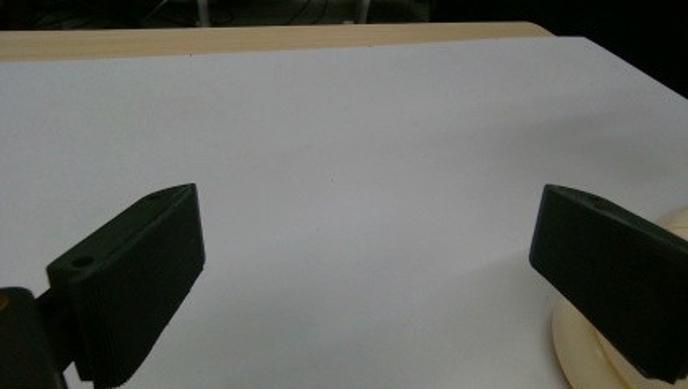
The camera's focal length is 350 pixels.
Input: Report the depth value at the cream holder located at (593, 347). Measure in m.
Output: 0.172 m
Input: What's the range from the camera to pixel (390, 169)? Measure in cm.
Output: 27.6 cm
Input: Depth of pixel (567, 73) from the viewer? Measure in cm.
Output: 45.5 cm
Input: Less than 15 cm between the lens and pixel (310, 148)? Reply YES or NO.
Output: NO
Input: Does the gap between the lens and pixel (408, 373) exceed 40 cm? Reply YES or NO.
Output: NO
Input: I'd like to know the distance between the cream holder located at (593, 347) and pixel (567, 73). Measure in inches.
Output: 15.9 in
